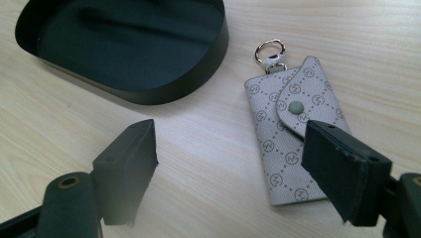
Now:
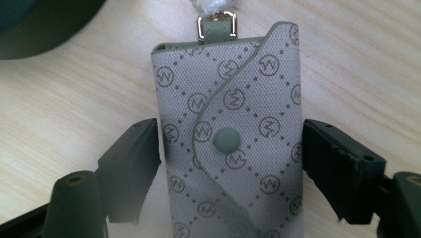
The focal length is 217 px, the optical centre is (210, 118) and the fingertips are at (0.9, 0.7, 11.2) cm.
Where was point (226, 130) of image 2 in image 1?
[294, 102]
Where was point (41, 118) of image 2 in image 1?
[175, 133]
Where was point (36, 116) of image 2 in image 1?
[172, 132]
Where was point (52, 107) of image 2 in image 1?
[182, 125]
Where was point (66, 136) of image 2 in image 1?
[189, 141]
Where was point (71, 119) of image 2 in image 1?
[194, 131]
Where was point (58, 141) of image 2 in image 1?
[184, 145]
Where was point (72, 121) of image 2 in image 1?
[194, 132]
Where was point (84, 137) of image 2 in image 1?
[202, 141]
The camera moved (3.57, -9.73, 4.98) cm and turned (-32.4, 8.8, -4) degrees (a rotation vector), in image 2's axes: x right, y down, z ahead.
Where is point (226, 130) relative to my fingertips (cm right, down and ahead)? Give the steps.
Same point in image 1: (294, 102)
Lens distortion: small
Without the rotation = (294, 102) rotated by (32.4, -8.8, 4) degrees = (277, -32)
Parallax in y = -32 - 130 = -162 px
Pixels from centre = -32 - 118 = -150 px
Depth = (focal length * move down - pixels from centre * move ahead) / parallax = (217 * (-9.73) - (-150) * 4.98) / (-162) = (-2111.41 - (-747)) / (-162) = -1364.41 / (-162) = 8.4 cm
Right of the camera = (x - centre x) * depth / focal length = (226 - 210) * 8.4 / 217 = 0.6 cm
Down from the camera = (y - centre y) * depth / focal length = (130 - 118) * 8.4 / 217 = 0.5 cm
From the fingertips = (right, down, depth) - fingertips = (0.6, 0.5, 8.4) - (0.9, 0.7, 11.2) = (-0.3, -0.2, -2.8) cm
Between the fingers? maybe
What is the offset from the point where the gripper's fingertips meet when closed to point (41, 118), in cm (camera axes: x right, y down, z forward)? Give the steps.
Same point in image 1: (175, 133)
Lens distortion: small
Without the rotation = (175, 133) rotated by (32.4, -8.8, 4) degrees = (135, -7)
Parallax in y = -7 - 118 = -125 px
Pixels from centre = -7 - 118 = -125 px
Depth = (focal length * move down - pixels from centre * move ahead) / parallax = (217 * (-9.73) - (-125) * 4.98) / (-125) = (-2111.41 - (-622.5)) / (-125) = -1488.91 / (-125) = 11.9 cm
Right of the camera = (x - centre x) * depth / focal length = (41 - 210) * 11.9 / 217 = -9.3 cm
Down from the camera = (y - centre y) * depth / focal length = (118 - 118) * 11.9 / 217 = 0.0 cm
From the fingertips = (right, down, depth) - fingertips = (-9.3, 0.0, 11.9) - (0.9, 0.7, 11.2) = (-10.2, -0.7, 0.7) cm
Between the fingers? no
